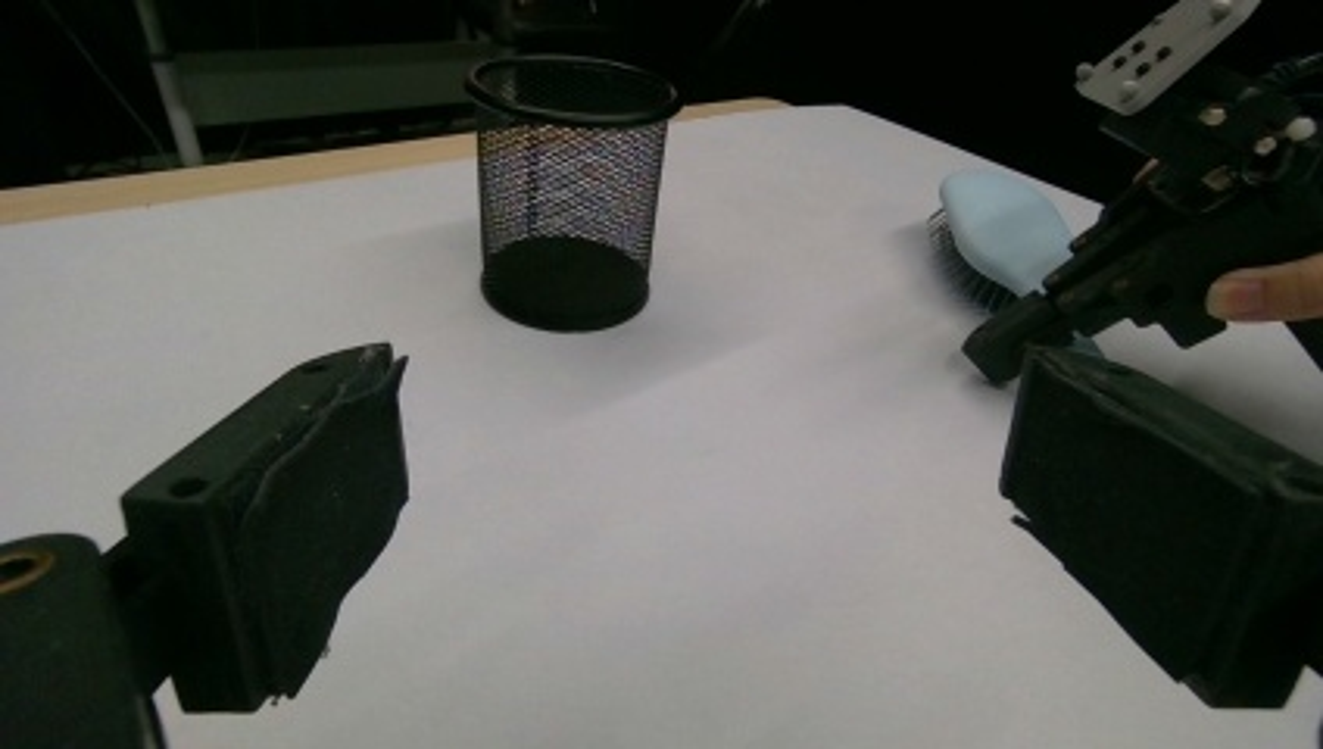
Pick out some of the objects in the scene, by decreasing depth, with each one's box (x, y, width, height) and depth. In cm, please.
- light blue hairbrush: [927, 169, 146, 146]; 36.4 cm
- black mesh pen holder: [465, 53, 215, 278]; 25.8 cm

